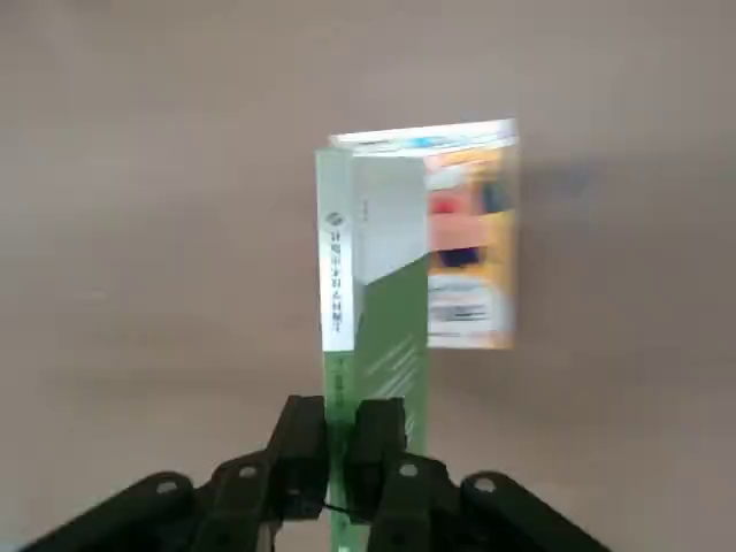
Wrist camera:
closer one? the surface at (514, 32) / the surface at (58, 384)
surface at (514, 32)

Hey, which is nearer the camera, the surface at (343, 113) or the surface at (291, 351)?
surface at (343, 113)

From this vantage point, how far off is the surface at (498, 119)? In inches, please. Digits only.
17.7

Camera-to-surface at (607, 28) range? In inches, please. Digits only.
16.1

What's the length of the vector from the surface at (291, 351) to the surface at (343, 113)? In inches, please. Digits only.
11.9

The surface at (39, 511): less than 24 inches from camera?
nope

